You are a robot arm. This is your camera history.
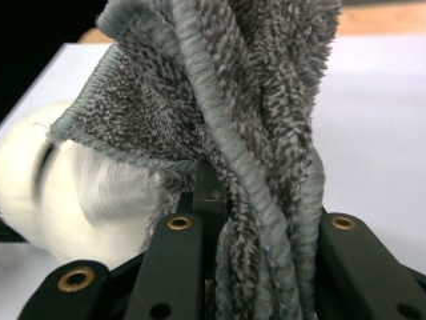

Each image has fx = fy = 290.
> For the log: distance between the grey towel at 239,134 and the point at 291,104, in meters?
Approximately 0.018 m
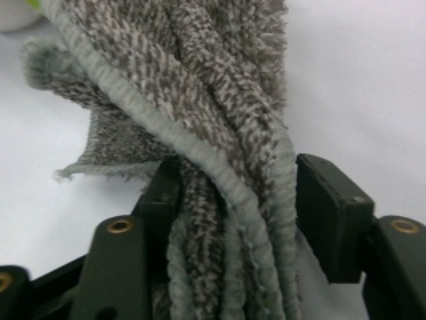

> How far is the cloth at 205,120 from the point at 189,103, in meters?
Approximately 0.006 m
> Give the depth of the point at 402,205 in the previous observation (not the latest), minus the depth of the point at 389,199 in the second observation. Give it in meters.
0.079 m
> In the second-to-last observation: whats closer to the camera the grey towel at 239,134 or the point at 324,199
The grey towel at 239,134
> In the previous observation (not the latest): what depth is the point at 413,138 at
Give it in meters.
Approximately 0.208 m
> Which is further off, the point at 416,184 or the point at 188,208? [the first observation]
The point at 416,184
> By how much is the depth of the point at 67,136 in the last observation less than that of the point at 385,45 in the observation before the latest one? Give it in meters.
0.092 m
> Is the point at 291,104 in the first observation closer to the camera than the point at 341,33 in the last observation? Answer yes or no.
Yes
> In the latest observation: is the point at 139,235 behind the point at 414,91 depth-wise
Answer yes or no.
No
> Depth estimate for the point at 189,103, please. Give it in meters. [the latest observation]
Approximately 0.076 m
